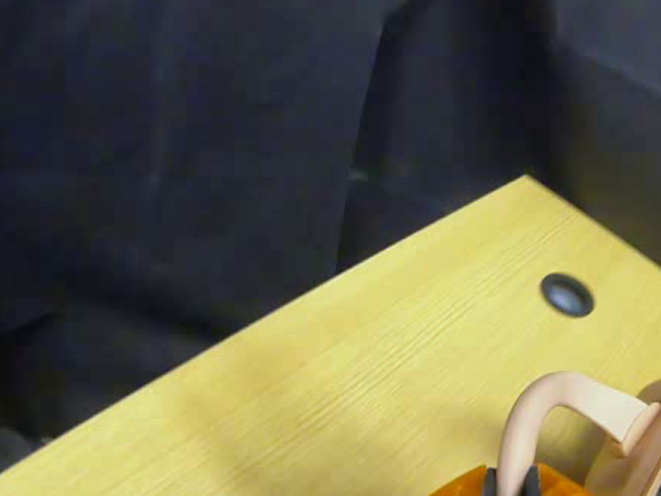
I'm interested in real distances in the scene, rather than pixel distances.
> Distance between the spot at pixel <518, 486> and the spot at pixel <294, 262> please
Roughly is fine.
roughly 547 millimeters
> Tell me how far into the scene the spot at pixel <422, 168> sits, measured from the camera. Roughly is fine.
Looks like 596 millimeters.
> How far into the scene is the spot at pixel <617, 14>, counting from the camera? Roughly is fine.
Somewhere near 345 millimeters.
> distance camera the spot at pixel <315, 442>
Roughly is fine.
Maybe 248 millimeters.
